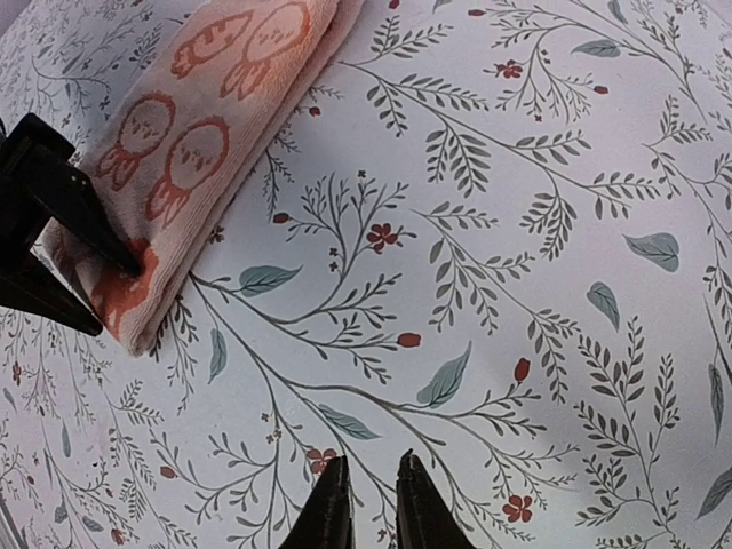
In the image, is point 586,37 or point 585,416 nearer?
point 585,416

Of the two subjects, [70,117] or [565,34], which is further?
[70,117]

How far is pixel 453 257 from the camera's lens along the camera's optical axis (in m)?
0.167

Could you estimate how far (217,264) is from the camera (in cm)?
18.9

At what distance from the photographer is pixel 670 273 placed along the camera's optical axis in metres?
0.144

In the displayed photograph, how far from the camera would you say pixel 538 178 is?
0.165 m

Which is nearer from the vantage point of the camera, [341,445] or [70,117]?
[341,445]

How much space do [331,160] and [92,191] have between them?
14.7 cm

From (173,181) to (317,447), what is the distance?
6.09 inches

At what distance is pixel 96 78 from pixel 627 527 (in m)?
0.473

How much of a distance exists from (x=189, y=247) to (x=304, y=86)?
10.6cm

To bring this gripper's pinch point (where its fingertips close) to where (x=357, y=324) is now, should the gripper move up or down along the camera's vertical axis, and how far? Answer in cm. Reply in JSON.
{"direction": "up", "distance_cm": 2.9}

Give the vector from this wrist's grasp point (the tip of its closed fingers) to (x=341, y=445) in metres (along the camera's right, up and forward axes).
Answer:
(-0.013, -0.025, 0.068)

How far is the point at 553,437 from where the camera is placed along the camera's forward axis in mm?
144

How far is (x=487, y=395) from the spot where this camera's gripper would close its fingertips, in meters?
0.077

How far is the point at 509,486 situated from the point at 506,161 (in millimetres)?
146

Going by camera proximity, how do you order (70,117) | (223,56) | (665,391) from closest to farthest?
(665,391), (223,56), (70,117)

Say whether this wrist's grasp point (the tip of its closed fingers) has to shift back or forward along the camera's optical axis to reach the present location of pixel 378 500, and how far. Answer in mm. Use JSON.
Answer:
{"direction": "forward", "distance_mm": 60}

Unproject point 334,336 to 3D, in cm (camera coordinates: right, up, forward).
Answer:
(-1.5, -2.9, 17.1)

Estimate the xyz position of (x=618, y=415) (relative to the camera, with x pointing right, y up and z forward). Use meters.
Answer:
(0.110, -0.063, 0.139)

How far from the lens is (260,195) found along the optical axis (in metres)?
0.192

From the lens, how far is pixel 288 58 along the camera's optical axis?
0.185 meters

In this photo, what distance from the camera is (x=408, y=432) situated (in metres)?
0.157

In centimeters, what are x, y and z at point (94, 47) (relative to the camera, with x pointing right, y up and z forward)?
(-26.1, 21.4, 26.6)

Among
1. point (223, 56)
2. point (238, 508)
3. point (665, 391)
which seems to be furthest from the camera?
point (223, 56)

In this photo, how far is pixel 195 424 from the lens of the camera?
17.7 centimetres

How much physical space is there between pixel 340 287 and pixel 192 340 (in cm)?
8.3
